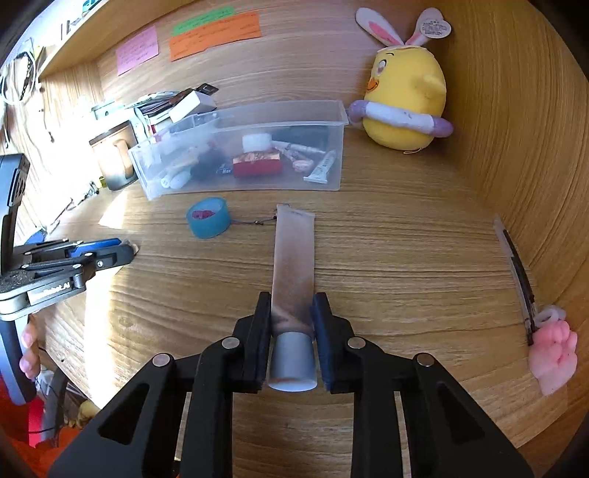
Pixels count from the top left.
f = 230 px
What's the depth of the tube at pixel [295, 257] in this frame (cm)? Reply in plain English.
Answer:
The range from the camera to the tube at pixel [295, 257] is 15 cm.
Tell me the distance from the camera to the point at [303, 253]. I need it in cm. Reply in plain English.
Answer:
The point at [303, 253] lies at roughly 16 cm from the camera.
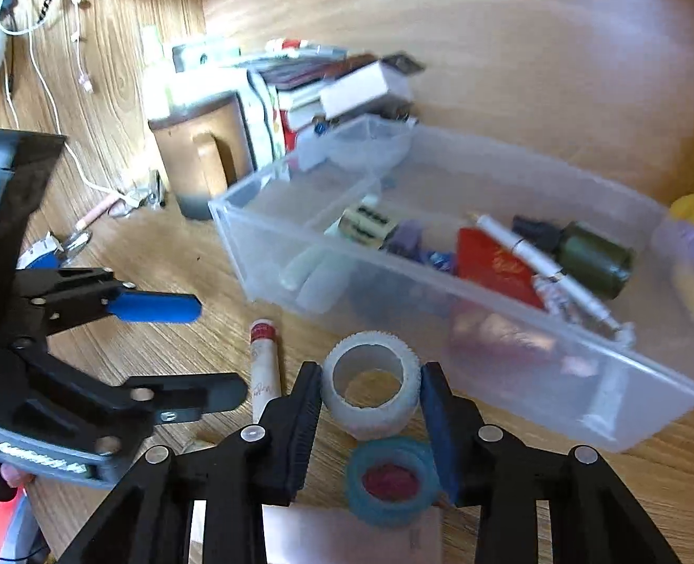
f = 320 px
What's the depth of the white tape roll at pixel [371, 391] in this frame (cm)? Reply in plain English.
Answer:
The range from the camera to the white tape roll at pixel [371, 391] is 16 cm.
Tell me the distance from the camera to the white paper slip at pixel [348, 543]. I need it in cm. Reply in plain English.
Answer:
The white paper slip at pixel [348, 543] lies at roughly 10 cm from the camera.
